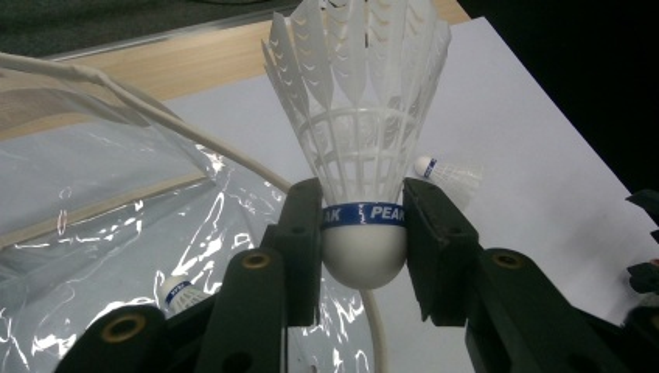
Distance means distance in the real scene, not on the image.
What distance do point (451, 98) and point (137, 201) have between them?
43.7 cm

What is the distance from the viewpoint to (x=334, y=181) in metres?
0.094

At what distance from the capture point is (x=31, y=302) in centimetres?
28.3

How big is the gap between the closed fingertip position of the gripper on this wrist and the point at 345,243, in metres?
0.025

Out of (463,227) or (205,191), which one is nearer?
(463,227)

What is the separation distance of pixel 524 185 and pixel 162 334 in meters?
0.521

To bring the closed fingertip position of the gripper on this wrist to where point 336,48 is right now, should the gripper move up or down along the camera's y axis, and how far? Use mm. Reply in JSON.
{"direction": "up", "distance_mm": 39}

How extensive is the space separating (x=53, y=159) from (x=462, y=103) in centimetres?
51.5

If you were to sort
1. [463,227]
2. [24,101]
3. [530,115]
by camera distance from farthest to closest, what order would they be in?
[530,115]
[24,101]
[463,227]

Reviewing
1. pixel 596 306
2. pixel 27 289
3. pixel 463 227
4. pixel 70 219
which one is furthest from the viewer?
pixel 596 306

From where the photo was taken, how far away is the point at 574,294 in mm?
429

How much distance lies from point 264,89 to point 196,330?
1.287 feet

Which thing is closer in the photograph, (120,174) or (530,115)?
(120,174)

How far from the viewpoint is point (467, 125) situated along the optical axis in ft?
1.624

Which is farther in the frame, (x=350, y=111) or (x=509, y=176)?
(x=509, y=176)

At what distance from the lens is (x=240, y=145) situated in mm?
386

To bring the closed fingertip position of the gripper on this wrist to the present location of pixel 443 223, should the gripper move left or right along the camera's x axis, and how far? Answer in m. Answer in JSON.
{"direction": "right", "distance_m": 0.017}

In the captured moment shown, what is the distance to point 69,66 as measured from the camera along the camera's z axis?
0.164 metres

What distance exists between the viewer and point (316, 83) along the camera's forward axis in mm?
82

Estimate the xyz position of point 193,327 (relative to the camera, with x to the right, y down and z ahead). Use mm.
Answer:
(-26, 27, 65)

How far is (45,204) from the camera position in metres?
0.311

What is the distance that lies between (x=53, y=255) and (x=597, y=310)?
611 mm

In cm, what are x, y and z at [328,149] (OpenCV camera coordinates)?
(0.0, -1.0, 9.1)

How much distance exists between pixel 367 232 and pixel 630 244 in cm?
58.6

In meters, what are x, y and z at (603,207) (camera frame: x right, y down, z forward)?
(0.410, 0.031, 0.501)

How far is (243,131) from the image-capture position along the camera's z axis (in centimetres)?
39.4

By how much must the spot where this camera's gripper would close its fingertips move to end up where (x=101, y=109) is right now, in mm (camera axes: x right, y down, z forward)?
(-152, -55, 95)
